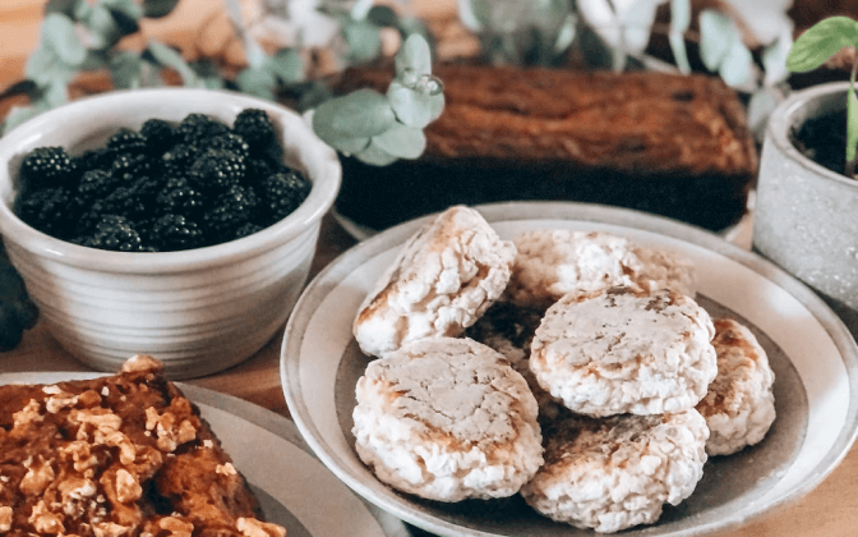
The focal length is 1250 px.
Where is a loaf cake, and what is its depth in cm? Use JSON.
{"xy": [566, 145], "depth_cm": 59.5}
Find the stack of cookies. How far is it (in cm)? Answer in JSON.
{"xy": [549, 375], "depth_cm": 43.2}
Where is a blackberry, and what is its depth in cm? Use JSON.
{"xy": [114, 235], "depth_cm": 48.1}
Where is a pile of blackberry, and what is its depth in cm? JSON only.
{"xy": [162, 186], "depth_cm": 51.5}
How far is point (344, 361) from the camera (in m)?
0.483
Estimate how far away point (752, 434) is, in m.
0.457
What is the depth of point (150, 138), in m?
0.535
